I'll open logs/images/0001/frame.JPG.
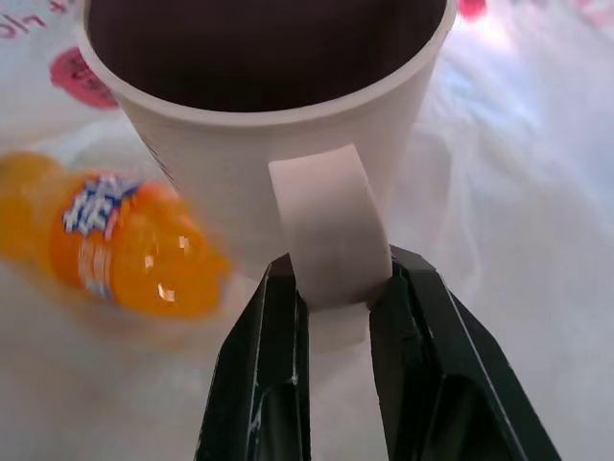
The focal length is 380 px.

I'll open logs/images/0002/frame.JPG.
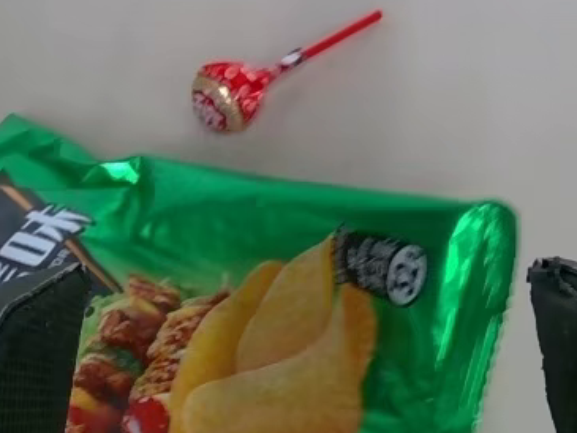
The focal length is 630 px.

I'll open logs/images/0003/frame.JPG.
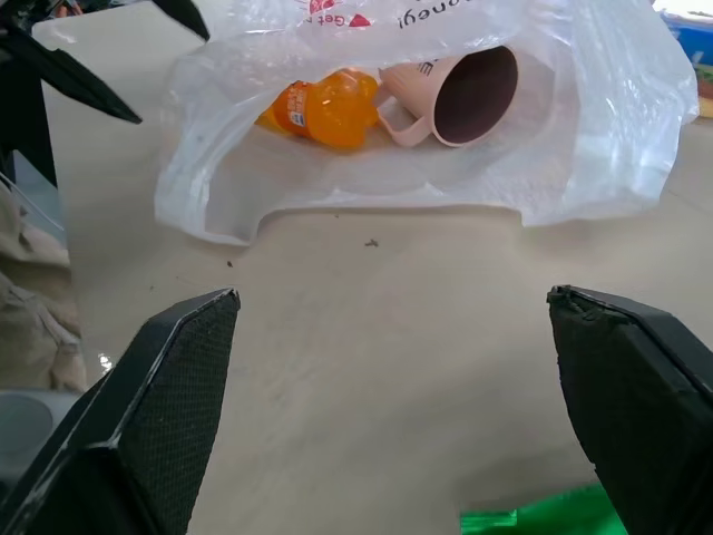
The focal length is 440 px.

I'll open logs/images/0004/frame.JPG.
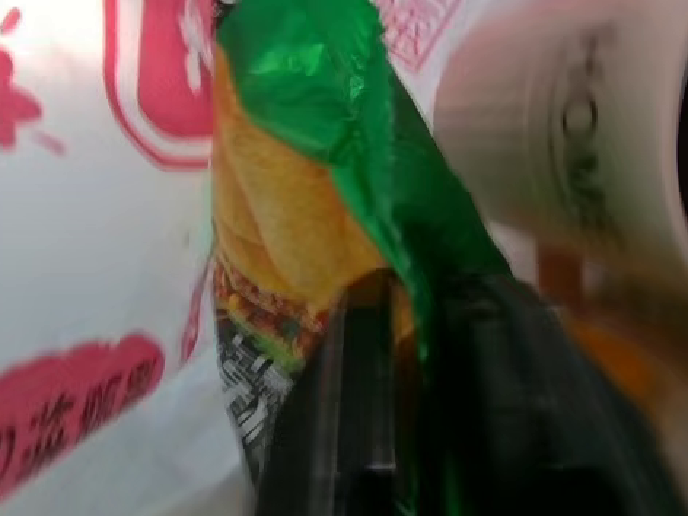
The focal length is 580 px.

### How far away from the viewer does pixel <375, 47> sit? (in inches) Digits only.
3.6

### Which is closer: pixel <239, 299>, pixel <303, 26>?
pixel <303, 26>

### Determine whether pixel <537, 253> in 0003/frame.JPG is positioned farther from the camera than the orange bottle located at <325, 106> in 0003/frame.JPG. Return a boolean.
false

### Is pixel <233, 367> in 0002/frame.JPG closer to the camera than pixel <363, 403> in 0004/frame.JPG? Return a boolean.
false

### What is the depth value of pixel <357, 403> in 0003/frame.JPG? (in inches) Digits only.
8.0

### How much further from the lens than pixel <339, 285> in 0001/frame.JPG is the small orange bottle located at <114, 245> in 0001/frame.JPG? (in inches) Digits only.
3.5

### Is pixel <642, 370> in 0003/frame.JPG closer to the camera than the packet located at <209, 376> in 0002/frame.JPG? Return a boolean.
true

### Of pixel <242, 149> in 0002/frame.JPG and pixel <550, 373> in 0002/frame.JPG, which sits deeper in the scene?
pixel <242, 149> in 0002/frame.JPG

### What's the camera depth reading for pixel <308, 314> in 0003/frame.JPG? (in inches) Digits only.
9.5

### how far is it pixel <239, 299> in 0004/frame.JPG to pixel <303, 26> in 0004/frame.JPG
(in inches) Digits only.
2.3

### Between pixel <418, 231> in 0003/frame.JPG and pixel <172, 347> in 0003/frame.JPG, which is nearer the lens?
pixel <172, 347> in 0003/frame.JPG

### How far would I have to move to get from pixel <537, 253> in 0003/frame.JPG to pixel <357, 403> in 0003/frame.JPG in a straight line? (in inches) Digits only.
5.2

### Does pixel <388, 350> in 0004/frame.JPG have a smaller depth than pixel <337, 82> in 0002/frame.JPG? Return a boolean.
true

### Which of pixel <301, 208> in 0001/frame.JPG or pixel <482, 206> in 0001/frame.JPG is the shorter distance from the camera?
pixel <301, 208> in 0001/frame.JPG

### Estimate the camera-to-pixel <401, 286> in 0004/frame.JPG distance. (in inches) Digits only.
3.2

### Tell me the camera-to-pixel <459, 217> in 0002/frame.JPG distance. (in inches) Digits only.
6.0

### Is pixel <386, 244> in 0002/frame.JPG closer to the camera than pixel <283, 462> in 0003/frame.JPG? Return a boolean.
true

